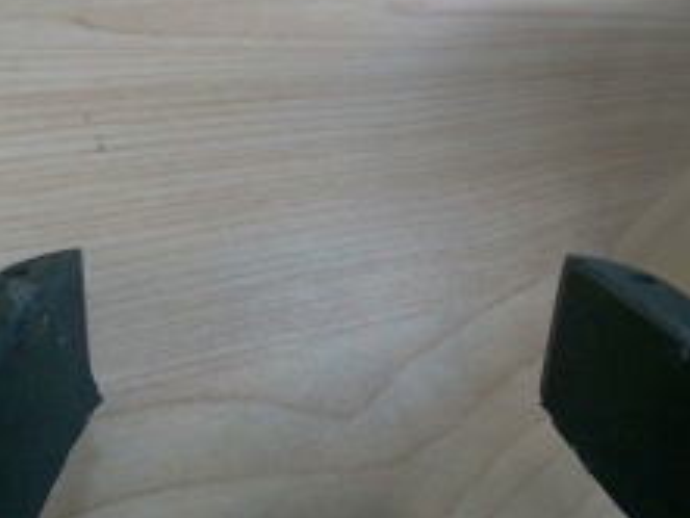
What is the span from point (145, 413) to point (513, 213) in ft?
0.33

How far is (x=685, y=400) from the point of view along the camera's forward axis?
7.8 centimetres

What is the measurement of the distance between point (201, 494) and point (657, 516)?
0.213 ft

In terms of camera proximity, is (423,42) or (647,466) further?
(423,42)

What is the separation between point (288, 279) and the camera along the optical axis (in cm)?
13.7

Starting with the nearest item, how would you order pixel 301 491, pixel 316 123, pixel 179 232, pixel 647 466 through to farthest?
pixel 647 466
pixel 301 491
pixel 179 232
pixel 316 123

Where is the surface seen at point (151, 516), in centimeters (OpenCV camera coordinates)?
(-3.1, 4.1, 10.3)

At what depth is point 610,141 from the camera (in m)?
0.20

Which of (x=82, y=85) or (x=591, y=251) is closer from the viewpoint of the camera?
(x=82, y=85)

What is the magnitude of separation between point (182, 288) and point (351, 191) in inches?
1.90

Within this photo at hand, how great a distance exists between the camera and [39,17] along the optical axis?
0.15 metres

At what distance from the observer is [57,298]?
0.268ft

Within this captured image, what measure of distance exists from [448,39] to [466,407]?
0.378ft

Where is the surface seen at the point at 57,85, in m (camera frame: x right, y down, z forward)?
(-0.064, -0.039, 0.145)

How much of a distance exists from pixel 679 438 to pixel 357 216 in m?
0.09

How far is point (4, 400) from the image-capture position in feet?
0.21

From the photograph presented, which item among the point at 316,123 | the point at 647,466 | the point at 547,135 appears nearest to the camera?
the point at 647,466

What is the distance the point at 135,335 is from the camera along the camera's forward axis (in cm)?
11.9

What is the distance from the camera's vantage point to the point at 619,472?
89 millimetres

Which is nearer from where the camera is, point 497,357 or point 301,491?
point 301,491

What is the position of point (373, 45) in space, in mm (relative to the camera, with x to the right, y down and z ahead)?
(7, -59, 191)

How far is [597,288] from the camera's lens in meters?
0.09

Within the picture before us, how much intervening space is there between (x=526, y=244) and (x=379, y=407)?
60 mm
